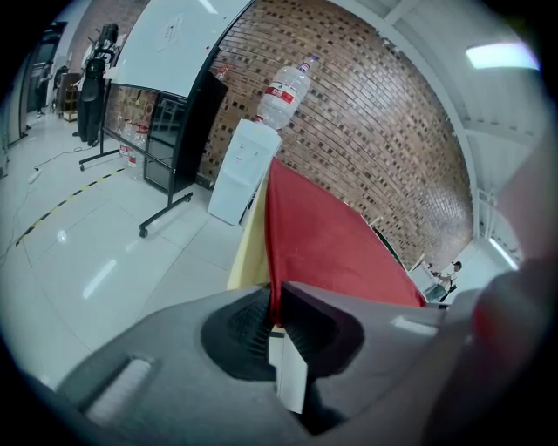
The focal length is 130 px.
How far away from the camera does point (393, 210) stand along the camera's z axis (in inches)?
54.14

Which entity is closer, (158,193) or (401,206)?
(158,193)

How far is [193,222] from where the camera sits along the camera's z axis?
3.219 feet

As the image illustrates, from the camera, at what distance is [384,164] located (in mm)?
1109

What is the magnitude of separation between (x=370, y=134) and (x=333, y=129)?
0.387 metres

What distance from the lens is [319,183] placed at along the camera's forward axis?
4.256ft

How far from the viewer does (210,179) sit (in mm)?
1339

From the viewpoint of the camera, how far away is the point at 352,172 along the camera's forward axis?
120.3 centimetres

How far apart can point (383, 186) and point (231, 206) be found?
160.0cm

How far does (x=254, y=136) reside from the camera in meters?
0.776

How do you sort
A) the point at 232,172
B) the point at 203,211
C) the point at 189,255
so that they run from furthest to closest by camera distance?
1. the point at 203,211
2. the point at 232,172
3. the point at 189,255

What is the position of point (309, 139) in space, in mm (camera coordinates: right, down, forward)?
(276, -730, 1082)

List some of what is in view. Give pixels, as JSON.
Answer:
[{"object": "red tablecloth", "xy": [323, 240]}]

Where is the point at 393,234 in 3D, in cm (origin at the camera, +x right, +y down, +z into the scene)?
(168.6, 22.3, 157.5)

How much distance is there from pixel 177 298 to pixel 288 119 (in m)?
1.349

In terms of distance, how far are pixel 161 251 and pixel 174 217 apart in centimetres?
33.5

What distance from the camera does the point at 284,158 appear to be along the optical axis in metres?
1.188

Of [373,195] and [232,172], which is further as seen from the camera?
[373,195]
